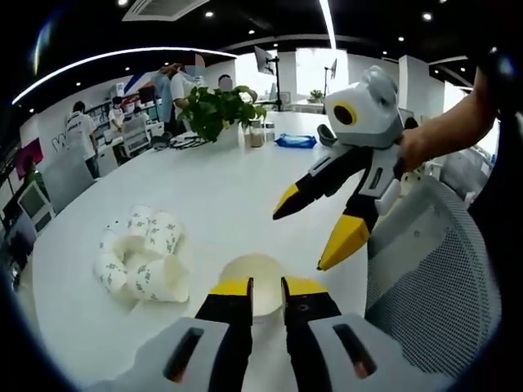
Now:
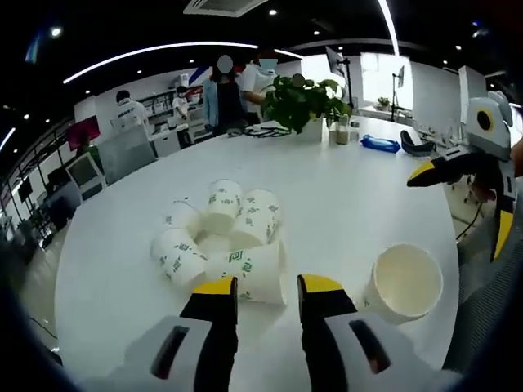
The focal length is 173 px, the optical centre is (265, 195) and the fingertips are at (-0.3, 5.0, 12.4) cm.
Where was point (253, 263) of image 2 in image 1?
[151, 273]
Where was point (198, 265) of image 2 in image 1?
[123, 278]
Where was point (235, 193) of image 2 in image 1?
[146, 215]
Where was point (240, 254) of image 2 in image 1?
[144, 267]
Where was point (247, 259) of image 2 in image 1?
[147, 270]
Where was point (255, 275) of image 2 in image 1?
[153, 281]
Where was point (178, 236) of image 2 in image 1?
[107, 258]
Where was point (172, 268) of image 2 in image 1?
[107, 283]
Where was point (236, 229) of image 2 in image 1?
[145, 247]
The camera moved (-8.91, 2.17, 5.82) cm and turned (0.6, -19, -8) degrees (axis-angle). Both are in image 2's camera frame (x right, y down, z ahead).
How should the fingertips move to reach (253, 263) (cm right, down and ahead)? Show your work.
Same point in image 1: (151, 273)
Lens distortion: too large to triangulate
Depth ≈ 16.0 cm
Right of the camera ≈ -1.2 cm
Down from the camera ≈ 6.6 cm
Offset = (right, down, depth) - fingertips = (-1.2, 6.6, 16.0) - (-0.3, 5.0, 12.4) = (-0.9, 1.6, 3.6) cm
Between the fingers? no
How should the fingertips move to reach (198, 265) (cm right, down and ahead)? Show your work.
Same point in image 1: (123, 278)
Lens distortion: too large to triangulate
Depth ≈ 17.5 cm
Right of the camera ≈ -7.6 cm
Down from the camera ≈ 7.9 cm
Offset = (right, down, depth) - fingertips = (-7.6, 7.9, 17.5) - (-0.3, 5.0, 12.4) = (-7.3, 2.9, 5.1) cm
Between the fingers? no
